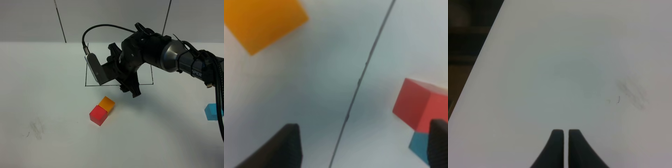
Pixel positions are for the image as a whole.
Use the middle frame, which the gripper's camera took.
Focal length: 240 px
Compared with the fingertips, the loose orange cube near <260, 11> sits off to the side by 2.2 inches left.
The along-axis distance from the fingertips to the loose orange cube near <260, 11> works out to 1.5 inches.
